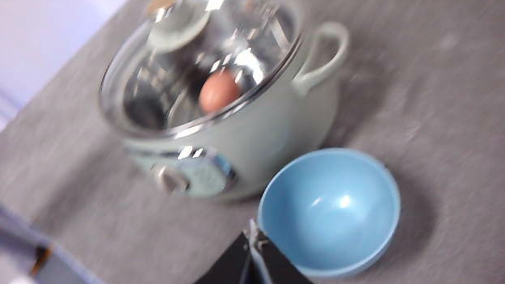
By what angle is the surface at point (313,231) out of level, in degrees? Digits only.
12
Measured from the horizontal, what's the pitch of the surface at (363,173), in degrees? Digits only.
70
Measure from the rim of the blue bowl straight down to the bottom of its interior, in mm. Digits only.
52
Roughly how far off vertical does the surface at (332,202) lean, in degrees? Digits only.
65
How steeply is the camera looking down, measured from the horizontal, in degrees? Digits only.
45
